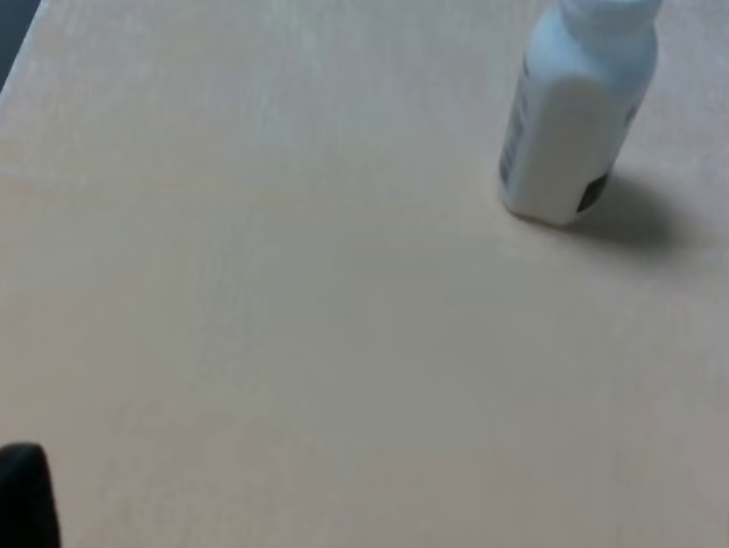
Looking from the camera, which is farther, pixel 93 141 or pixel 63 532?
pixel 93 141

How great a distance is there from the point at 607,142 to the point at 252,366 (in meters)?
0.191

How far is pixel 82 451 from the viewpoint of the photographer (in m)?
0.361

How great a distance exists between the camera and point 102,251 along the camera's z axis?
0.426m

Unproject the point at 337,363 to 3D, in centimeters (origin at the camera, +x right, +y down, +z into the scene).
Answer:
(-1.3, 4.2, 38.8)

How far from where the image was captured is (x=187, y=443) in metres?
0.364

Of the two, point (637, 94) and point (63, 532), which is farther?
point (637, 94)

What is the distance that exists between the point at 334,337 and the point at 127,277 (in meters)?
0.111

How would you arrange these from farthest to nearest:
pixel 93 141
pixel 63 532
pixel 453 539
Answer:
1. pixel 93 141
2. pixel 453 539
3. pixel 63 532

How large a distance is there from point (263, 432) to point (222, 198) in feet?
0.459

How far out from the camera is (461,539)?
341 mm

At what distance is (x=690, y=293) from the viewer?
40.9 centimetres

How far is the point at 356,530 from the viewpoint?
0.343m

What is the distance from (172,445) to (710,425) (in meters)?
0.238

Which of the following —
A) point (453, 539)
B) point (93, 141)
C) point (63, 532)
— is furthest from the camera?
point (93, 141)

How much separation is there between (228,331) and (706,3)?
1.242ft

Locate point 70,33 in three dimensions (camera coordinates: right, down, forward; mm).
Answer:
(-185, -151, 526)

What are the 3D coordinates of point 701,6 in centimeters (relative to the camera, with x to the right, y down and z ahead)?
(21.6, -17.2, 54.0)

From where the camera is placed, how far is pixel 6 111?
48.5 cm

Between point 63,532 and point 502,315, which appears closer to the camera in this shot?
point 63,532

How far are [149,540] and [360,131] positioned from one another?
250mm

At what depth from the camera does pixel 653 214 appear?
43.8 centimetres

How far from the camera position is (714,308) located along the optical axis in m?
0.404
